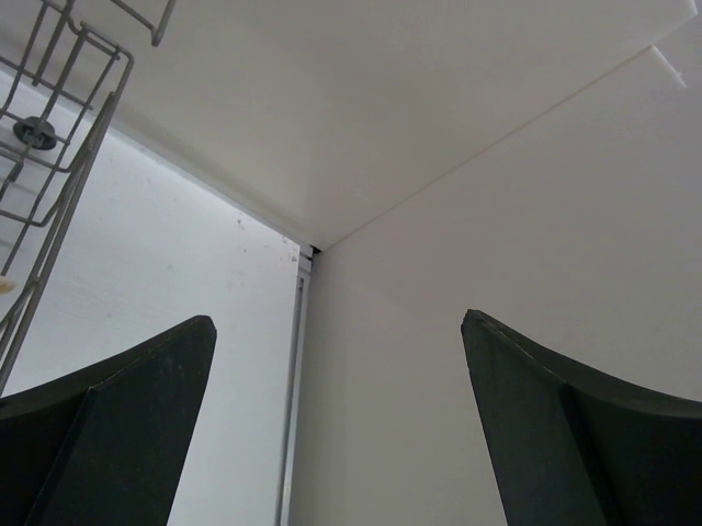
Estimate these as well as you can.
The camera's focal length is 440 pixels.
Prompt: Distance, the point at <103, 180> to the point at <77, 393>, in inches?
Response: 19.1 in.

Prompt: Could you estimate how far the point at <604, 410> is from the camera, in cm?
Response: 6.6 cm.

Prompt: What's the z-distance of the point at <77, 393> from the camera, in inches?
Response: 3.2 in.

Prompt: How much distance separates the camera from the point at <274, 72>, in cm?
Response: 48.2 cm.

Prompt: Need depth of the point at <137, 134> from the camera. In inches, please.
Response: 21.3 in.

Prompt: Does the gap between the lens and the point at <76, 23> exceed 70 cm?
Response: No.

